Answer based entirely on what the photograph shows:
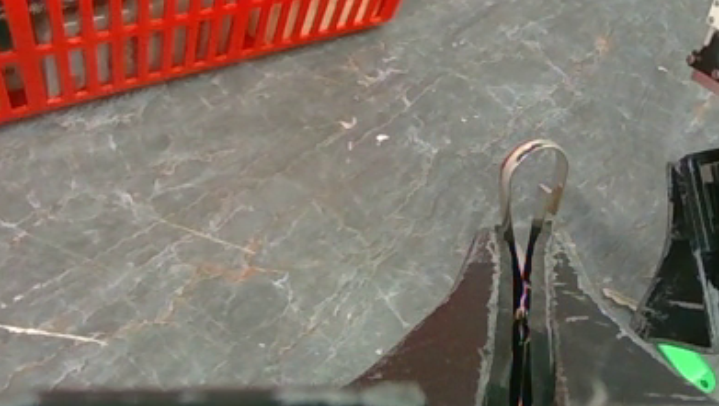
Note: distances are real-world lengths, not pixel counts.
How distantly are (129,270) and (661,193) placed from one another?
0.358 metres

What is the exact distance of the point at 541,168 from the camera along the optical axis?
55.8cm

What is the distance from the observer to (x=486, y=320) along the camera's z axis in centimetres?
9.8

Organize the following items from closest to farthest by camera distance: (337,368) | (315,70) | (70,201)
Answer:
(337,368), (70,201), (315,70)

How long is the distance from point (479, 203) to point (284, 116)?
14.1 cm

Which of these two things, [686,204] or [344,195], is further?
[344,195]

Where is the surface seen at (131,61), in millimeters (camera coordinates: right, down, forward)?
(-133, -86, 511)

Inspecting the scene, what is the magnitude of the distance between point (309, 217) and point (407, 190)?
0.067 m

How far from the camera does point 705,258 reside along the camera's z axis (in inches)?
14.75

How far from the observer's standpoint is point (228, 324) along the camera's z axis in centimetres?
45.9

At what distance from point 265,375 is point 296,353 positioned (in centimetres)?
2.0

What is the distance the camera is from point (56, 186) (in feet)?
1.616

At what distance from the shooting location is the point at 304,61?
579mm

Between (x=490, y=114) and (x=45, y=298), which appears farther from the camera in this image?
(x=490, y=114)

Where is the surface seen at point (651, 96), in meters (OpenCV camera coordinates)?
(0.240, -0.088, 0.622)

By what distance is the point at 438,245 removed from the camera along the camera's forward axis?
1.666ft

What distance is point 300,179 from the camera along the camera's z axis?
52.1 cm

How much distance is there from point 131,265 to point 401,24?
27.3 cm

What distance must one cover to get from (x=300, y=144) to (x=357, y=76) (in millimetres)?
77

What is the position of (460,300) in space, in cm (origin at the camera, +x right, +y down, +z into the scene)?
(1.4, 1.3, 10.6)

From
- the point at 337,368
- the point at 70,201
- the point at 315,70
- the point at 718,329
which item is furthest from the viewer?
the point at 315,70

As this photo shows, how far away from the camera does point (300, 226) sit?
0.501 m

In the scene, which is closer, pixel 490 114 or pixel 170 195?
pixel 170 195
